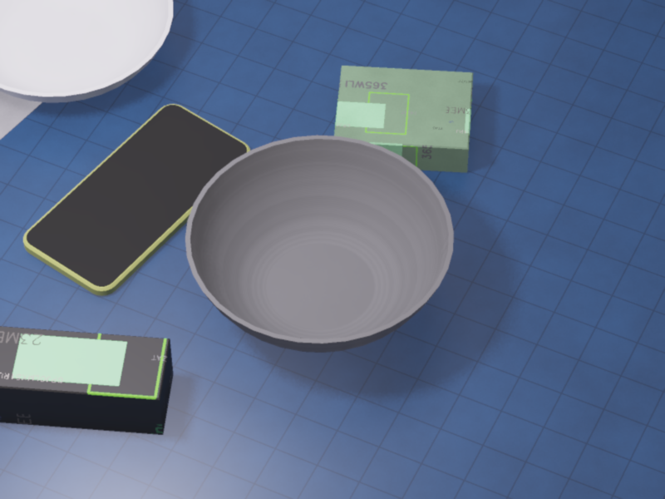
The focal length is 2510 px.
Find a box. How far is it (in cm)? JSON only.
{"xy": [408, 113], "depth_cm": 164.9}
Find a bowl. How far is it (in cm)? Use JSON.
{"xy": [319, 242], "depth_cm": 160.7}
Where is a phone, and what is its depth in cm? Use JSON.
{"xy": [132, 200], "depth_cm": 162.5}
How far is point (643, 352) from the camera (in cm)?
155.6
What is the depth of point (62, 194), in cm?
164.0
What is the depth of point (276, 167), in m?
1.601
